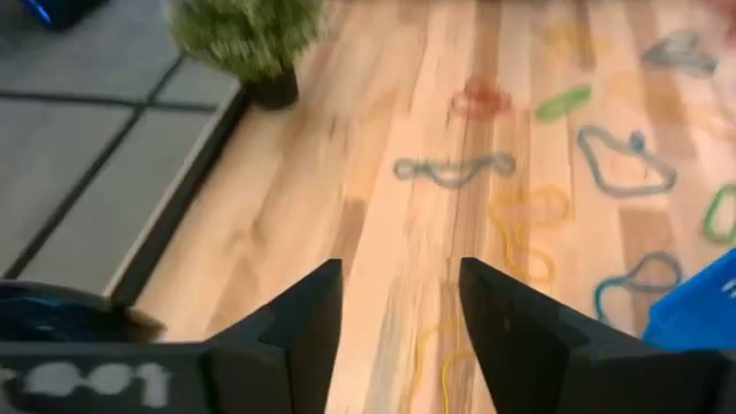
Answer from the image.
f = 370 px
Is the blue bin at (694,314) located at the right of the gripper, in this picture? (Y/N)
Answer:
Y.
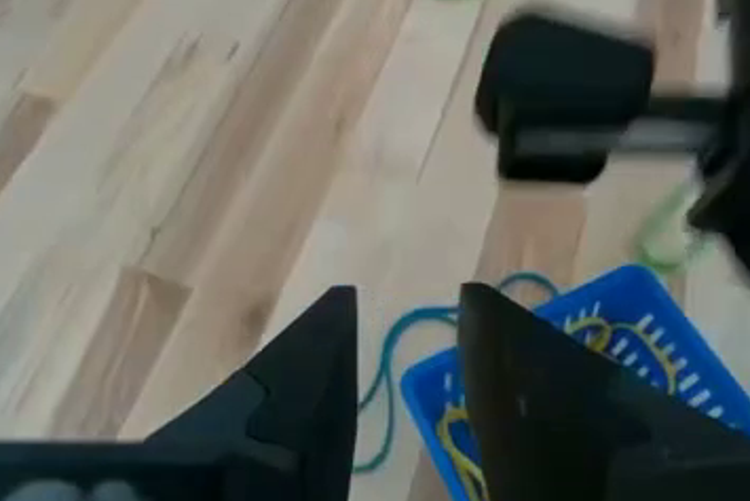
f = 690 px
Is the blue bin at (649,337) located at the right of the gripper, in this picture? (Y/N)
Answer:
Y.
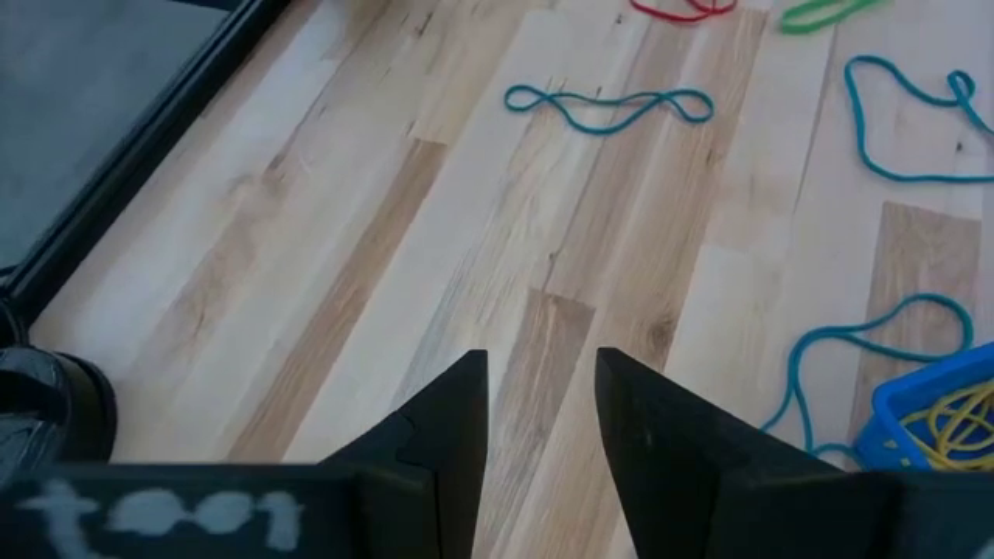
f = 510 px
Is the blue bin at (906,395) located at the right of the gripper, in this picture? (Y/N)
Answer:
Y.
